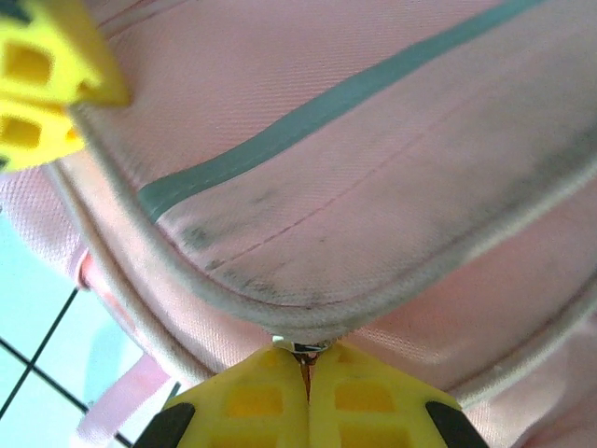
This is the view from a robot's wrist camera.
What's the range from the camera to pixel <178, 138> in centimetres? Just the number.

11.9

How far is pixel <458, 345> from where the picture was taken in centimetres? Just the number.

12.0

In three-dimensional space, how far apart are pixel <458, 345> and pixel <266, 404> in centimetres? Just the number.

7.7

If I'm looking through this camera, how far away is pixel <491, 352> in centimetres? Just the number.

12.2

